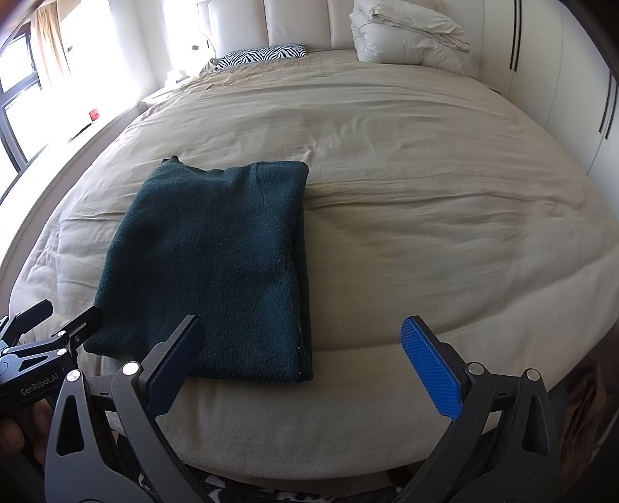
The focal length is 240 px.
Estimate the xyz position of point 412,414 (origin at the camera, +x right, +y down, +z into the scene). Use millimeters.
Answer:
(83, 127, 135)

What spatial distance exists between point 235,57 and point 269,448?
1.779 m

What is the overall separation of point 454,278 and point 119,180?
23.43 inches

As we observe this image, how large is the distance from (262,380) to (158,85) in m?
2.556

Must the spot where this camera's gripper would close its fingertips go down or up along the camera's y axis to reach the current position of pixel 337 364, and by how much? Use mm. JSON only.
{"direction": "down", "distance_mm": 54}

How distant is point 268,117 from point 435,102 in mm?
471

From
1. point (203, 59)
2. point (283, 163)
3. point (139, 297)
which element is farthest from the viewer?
point (203, 59)

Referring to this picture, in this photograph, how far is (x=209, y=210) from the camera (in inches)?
9.04

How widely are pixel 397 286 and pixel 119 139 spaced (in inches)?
35.83

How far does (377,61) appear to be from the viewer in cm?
90.3

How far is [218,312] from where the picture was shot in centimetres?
17.3

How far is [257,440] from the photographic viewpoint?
132mm

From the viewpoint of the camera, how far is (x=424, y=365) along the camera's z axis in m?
0.079

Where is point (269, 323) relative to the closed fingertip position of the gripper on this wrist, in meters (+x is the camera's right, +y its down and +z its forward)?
(-0.026, 0.016, 0.031)

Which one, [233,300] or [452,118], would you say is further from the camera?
[452,118]

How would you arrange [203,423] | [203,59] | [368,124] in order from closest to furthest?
1. [203,423]
2. [368,124]
3. [203,59]

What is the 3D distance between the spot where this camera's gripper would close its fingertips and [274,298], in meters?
0.048

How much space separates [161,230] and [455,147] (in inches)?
19.49

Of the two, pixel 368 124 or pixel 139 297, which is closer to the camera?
pixel 139 297

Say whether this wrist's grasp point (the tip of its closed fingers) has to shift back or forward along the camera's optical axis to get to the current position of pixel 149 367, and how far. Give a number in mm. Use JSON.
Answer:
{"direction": "back", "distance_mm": 70}

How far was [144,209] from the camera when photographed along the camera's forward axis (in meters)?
0.225

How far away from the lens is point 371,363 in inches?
6.54

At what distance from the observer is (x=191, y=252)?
7.99 inches

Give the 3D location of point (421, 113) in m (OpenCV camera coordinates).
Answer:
(0.278, -0.321, 0.451)

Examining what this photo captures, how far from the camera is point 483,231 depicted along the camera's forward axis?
0.775ft

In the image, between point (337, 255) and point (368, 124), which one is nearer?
point (337, 255)

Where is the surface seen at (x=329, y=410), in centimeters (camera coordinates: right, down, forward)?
(1.8, 12.0, 14.6)
